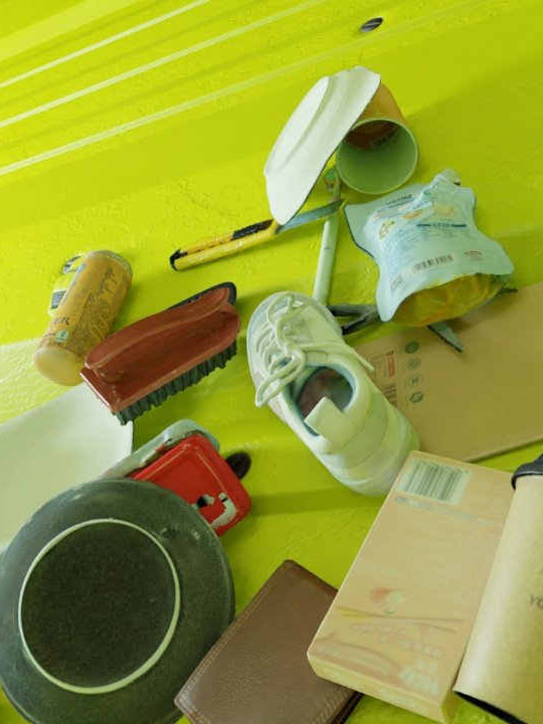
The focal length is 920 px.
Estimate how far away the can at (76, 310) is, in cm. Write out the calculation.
Edge pixels: (108, 250), (50, 380)
True size parallel to the image plane: about 14.5 cm
Size in the image = sqrt((108 - 50)^2 + (380 - 250)^2) = 142 px
Depth = focal length * true size / size in the image = 920 * 14.5 / 142 = 93.9 cm
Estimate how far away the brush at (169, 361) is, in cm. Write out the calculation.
Edge pixels: (83, 379), (236, 289)
True size parallel to the image plane: about 15.2 cm
Size in the image = sqrt((236 - 83)^2 + (379 - 289)^2) = 178 px
Depth = focal length * true size / size in the image = 920 * 15.2 / 178 = 78.6 cm
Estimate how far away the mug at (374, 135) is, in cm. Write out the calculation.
Edge pixels: (395, 100), (341, 181)
True size parallel to the image plane: about 9.6 cm
Size in the image = sqrt((395 - 341)^2 + (181 - 100)^2) = 97 px
Depth = focal length * true size / size in the image = 920 * 9.6 / 97 = 91.1 cm
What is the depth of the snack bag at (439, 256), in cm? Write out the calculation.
Edge pixels: (376, 307), (510, 258)
True size parallel to the image plane: about 11.7 cm
Size in the image = sqrt((510 - 376)^2 + (307 - 258)^2) = 143 px
Depth = focal length * true size / size in the image = 920 * 11.7 / 143 = 75.3 cm
